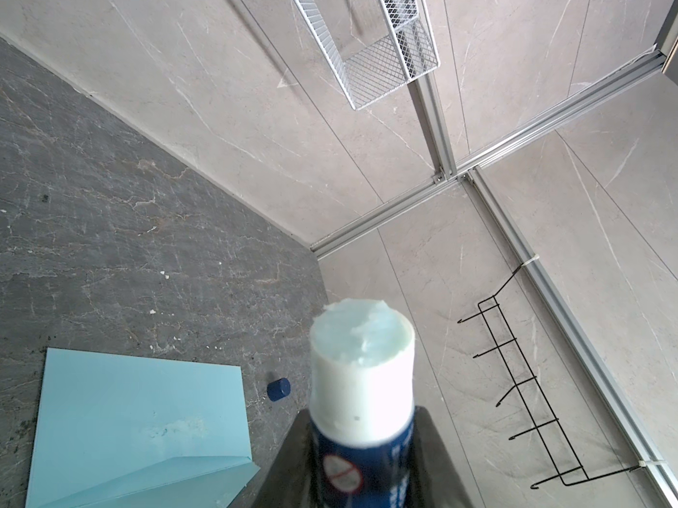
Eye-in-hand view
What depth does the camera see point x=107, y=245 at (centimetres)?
37.0 centimetres.
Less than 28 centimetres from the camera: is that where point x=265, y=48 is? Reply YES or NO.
NO
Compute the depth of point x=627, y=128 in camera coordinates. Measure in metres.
Maybe 0.690 metres.
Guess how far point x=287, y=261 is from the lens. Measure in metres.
0.741 metres from the camera.
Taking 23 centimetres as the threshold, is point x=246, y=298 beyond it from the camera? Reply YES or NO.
YES
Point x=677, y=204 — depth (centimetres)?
It's roughly 60.5 centimetres from the lens.
